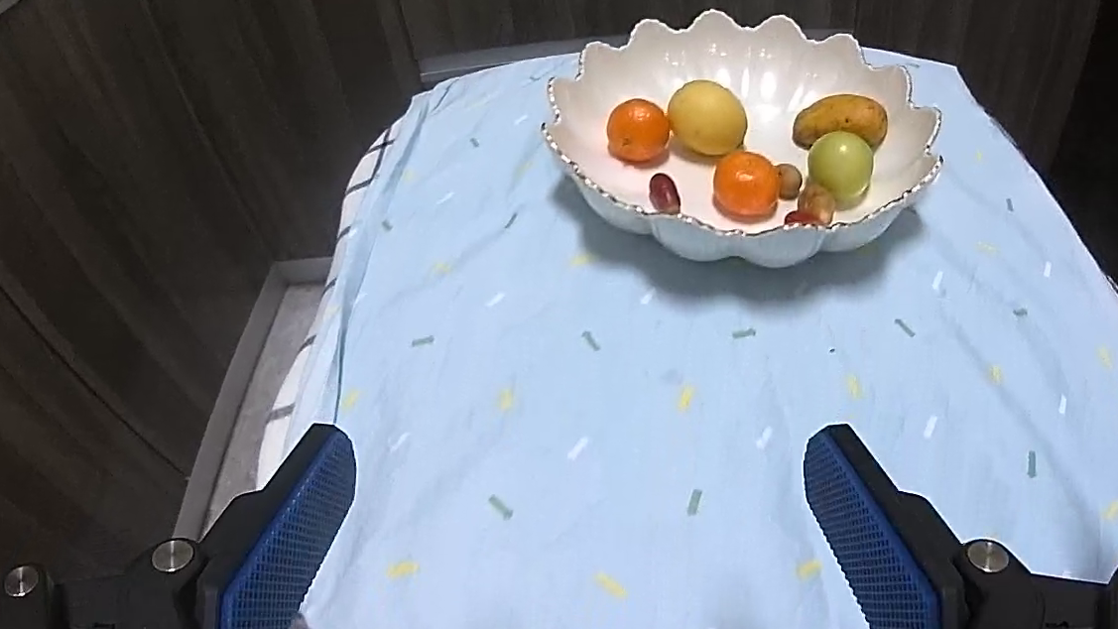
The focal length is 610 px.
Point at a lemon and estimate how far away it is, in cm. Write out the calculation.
Location: (704, 110)
Endpoints: (673, 96), (742, 141)
Apparent size = sqrt((742 - 673)**2 + (141 - 96)**2) = 82 px
Actual size ~ 6.1 cm
Distance from the camera = focal length * actual size / apparent size = 610 * 6.1 / 82 = 45.4 cm
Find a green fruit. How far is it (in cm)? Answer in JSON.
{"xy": [842, 160], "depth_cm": 38.4}
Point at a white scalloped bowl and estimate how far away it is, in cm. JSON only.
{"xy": [771, 65], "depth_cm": 49.4}
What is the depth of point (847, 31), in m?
0.717
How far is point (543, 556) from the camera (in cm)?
26.6
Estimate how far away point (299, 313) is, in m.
1.055
